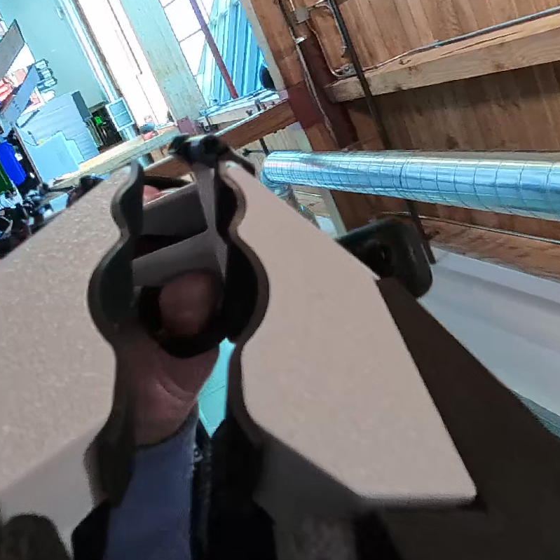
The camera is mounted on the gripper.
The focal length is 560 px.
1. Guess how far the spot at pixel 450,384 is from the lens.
Estimated at 3.3 inches.
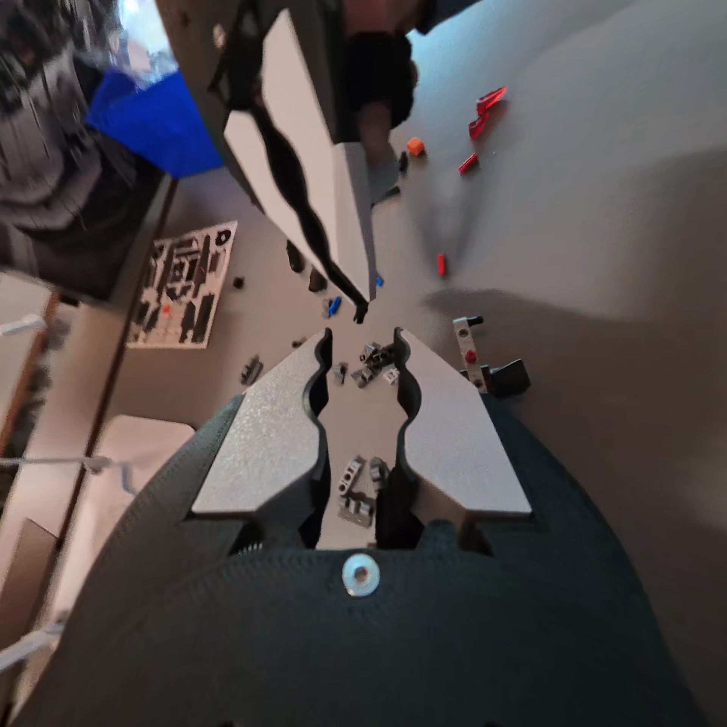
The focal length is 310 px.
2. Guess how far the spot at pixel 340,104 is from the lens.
Estimated at 4.2 inches.
